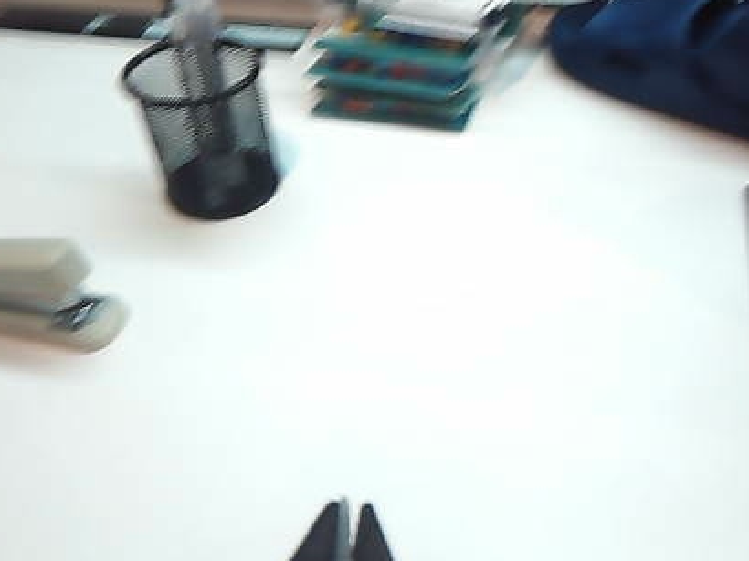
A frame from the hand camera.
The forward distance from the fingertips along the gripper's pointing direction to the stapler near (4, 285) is 31 cm.
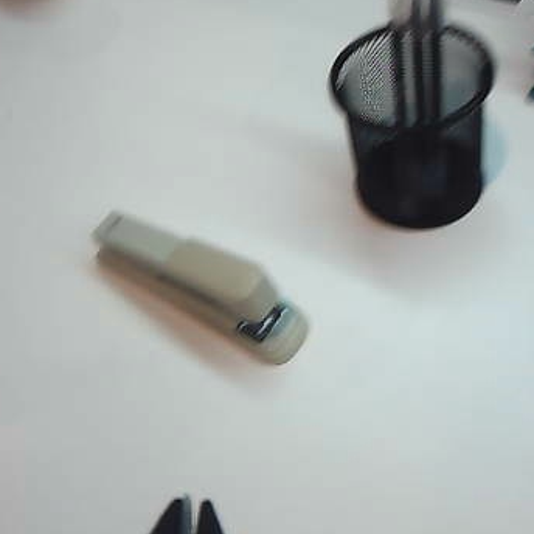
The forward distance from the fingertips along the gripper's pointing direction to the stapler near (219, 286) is 26 cm.
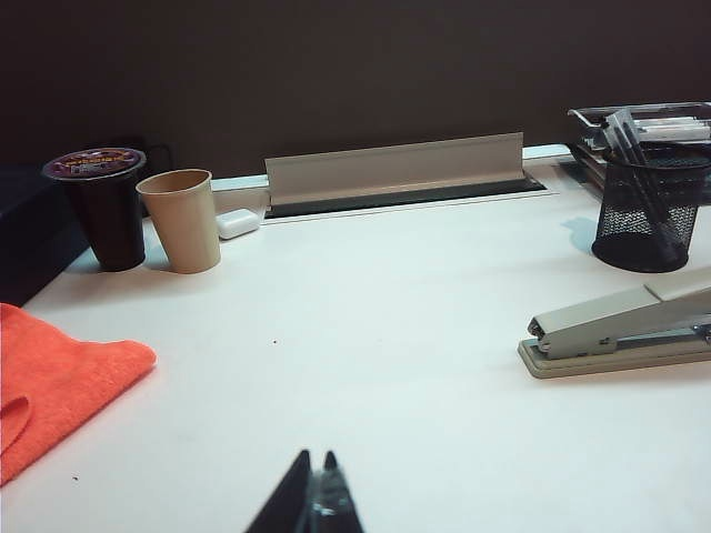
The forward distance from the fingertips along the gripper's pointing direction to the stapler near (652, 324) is 22 cm.
